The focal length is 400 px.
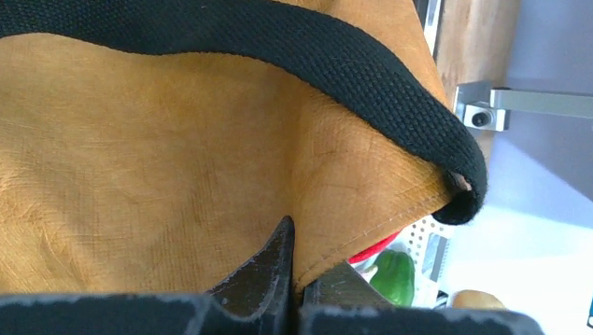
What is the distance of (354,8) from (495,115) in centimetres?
54.1

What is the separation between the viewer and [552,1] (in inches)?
26.25

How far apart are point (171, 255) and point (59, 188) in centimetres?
5.6

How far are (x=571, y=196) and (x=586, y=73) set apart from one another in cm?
21.1

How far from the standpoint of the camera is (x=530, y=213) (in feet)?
2.385

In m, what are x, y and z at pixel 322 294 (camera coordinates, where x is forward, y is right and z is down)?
(0.079, 0.005, 0.025)

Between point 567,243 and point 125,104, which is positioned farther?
point 567,243

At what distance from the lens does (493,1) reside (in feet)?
2.018

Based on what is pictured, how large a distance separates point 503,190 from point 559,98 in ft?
0.881

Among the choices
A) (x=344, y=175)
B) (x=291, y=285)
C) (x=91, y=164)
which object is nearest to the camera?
(x=291, y=285)

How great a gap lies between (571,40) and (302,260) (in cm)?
76.1

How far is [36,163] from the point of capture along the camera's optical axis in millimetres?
178

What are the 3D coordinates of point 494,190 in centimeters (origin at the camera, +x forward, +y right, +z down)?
(77.6, 39.6, 4.7)

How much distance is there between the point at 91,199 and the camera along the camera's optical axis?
0.178 meters

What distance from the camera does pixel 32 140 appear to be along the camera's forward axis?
181 millimetres

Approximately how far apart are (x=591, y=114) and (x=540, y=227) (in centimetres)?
28.7

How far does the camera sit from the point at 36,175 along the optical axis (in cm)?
17.5

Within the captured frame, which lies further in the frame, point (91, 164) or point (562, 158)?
point (562, 158)

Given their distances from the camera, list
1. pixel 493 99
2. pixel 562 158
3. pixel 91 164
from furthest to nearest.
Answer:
pixel 562 158, pixel 493 99, pixel 91 164

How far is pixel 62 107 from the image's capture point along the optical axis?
188 millimetres

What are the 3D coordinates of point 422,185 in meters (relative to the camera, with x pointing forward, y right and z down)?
(0.113, 0.036, 0.005)

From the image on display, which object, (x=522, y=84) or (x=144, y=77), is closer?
(x=144, y=77)

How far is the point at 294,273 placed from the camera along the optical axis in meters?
0.094
